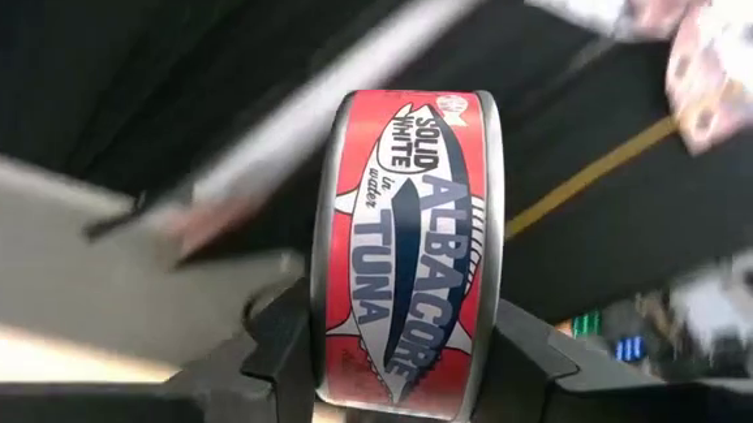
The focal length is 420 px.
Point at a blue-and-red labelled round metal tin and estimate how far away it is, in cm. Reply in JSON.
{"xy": [409, 220], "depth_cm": 7.5}
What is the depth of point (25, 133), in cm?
117.5
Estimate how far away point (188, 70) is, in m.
1.07
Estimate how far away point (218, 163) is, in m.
1.32
